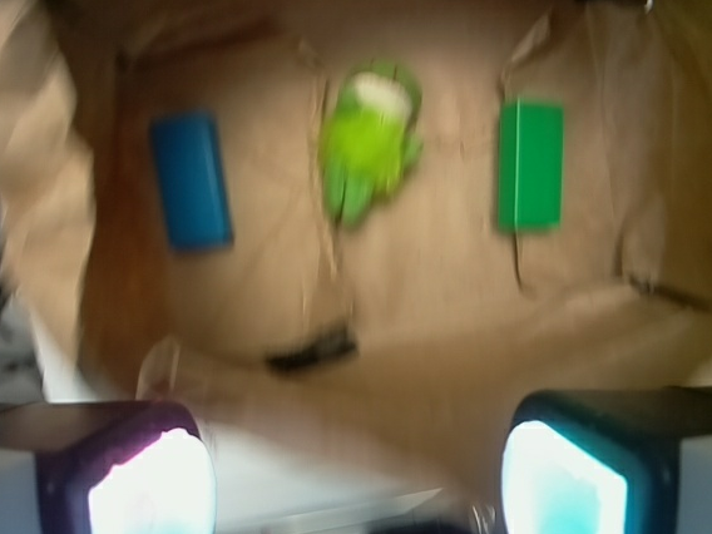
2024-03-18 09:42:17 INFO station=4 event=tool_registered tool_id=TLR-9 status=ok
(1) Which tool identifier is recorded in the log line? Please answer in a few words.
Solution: TLR-9
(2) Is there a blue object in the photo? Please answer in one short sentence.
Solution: Yes, there is a blue object in the photo.
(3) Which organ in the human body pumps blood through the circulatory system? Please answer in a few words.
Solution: The heart.
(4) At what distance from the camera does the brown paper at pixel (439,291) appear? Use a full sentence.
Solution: The estimated depth of the brown paper at pixel (439,291) from the camera is 8.3 inches.
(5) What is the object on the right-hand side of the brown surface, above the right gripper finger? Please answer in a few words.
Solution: A green rectangular block.
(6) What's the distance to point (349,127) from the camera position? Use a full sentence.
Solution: The camera's distance to point (349,127) comes out to 8.0 inches.
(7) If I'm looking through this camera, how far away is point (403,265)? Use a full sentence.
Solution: Point (403,265) appears at a camera distance of 8.3 inches.
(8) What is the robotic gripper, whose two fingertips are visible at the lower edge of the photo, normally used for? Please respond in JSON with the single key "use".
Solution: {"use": "grasping and moving objects"}
